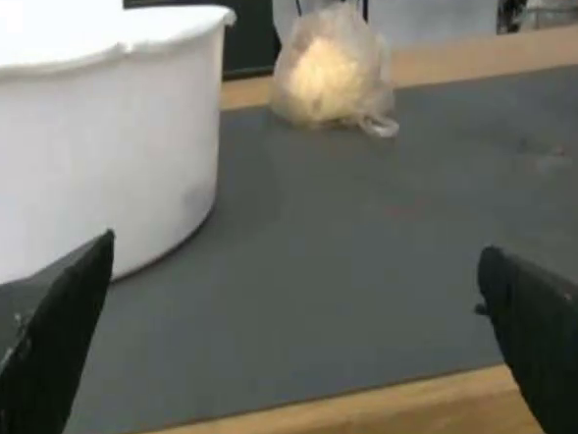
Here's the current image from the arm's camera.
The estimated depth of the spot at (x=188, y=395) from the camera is 18.5 cm.
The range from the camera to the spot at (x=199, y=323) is 22.1 cm.
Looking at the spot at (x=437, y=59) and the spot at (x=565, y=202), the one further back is the spot at (x=437, y=59).
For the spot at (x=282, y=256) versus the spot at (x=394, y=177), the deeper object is the spot at (x=394, y=177).
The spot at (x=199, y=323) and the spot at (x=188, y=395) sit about 4.0 cm from each other.
